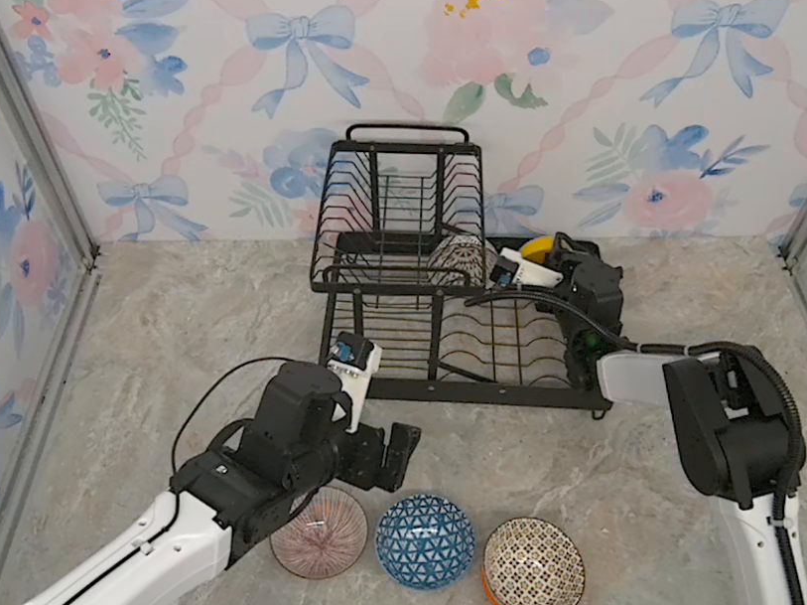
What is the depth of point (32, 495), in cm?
96.9
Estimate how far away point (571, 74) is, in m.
1.03
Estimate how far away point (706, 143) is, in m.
1.12
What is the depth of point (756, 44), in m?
1.00
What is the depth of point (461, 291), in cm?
85.5
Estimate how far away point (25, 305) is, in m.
1.08
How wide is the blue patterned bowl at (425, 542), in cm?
12.4
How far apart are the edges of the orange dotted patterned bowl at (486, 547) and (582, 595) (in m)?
0.12
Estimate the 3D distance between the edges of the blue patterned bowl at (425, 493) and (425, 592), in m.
0.11
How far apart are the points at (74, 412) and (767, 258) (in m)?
1.11
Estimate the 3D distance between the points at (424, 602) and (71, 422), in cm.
54.3
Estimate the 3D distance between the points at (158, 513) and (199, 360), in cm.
56.4
